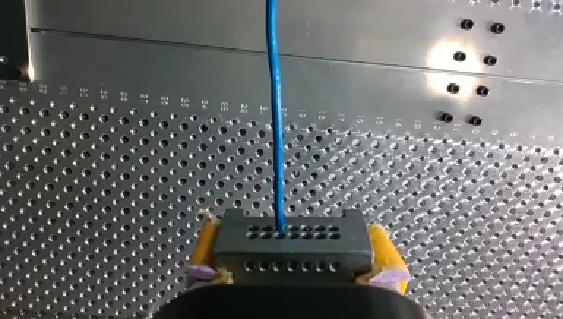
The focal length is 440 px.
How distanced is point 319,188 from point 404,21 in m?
0.186

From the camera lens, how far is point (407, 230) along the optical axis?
486mm

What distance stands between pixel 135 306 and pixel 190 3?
0.343 m

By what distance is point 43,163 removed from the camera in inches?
18.37

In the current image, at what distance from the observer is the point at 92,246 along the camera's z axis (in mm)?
494

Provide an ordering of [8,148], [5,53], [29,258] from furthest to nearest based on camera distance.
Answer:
[29,258] > [8,148] > [5,53]

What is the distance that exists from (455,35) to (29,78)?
41.5cm

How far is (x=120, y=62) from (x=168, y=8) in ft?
0.234

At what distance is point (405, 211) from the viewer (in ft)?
1.573

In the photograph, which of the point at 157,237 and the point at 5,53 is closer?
the point at 5,53

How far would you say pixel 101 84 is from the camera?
44.3 cm

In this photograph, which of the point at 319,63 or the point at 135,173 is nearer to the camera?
the point at 319,63

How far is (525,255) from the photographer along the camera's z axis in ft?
1.621

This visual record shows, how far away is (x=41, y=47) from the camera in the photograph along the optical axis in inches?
17.08

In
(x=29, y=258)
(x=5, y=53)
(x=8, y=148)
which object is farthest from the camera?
(x=29, y=258)

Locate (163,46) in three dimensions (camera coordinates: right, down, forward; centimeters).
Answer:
(-11.5, -11.0, 43.3)

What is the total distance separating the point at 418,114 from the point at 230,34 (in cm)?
20.5

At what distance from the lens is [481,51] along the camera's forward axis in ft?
1.414

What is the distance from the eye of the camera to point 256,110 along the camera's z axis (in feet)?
1.472

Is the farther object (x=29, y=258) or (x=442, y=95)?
(x=29, y=258)

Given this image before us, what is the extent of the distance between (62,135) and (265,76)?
0.715ft

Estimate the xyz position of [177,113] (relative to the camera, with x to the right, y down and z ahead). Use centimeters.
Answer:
(-10.5, -4.7, 45.1)

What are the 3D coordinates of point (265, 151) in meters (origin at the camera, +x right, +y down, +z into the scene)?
(-0.017, -0.008, 0.462)
